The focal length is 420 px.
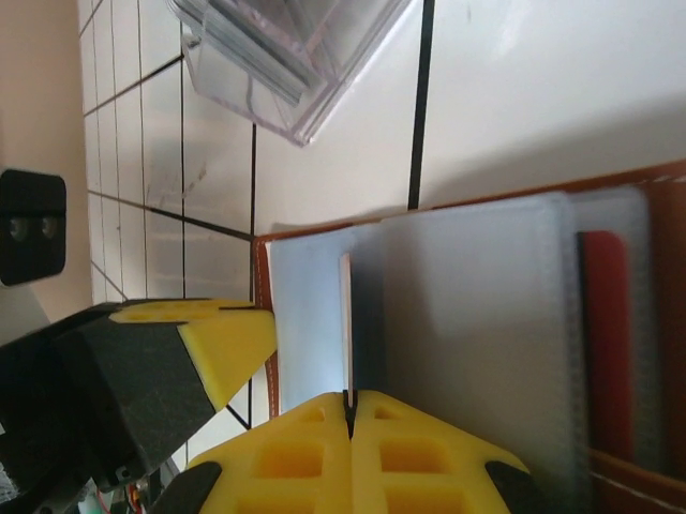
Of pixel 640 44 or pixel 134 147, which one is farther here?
pixel 134 147

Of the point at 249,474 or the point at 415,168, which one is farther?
the point at 415,168

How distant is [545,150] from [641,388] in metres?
0.050

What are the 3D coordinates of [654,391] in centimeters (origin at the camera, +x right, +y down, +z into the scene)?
(5.5, 2.3, 7.4)

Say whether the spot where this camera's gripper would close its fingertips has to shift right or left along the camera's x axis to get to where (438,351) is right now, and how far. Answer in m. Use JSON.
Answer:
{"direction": "right", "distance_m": 0.021}

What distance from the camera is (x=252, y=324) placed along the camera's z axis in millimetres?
170

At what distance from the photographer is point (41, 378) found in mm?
144

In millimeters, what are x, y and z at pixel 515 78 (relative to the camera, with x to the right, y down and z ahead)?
(39, -41, 94)

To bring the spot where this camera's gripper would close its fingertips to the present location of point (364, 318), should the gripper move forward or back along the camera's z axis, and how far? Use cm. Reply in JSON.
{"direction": "forward", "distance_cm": 3.3}

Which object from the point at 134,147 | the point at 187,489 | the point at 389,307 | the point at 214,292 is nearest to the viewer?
the point at 187,489

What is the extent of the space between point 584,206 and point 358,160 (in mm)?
74

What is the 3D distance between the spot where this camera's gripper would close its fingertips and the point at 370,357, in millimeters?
32

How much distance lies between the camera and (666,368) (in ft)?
0.240

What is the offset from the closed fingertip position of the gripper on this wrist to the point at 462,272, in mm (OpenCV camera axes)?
(25, -32, 3)

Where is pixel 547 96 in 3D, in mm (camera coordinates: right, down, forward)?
(43, -35, 89)

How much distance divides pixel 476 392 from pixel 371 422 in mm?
30

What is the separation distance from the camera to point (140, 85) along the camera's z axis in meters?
0.338

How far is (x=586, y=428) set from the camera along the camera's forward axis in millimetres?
79

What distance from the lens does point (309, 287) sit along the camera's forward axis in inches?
6.05

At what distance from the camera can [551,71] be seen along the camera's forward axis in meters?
0.088

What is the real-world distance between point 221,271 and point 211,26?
5.84 inches

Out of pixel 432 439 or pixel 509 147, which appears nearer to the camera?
pixel 432 439

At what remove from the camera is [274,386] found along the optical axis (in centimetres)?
18.7

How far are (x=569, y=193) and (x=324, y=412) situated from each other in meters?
0.065

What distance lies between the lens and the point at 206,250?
250 mm

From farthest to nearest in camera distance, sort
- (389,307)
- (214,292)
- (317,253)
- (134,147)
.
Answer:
(134,147)
(214,292)
(317,253)
(389,307)

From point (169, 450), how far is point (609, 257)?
0.150 metres
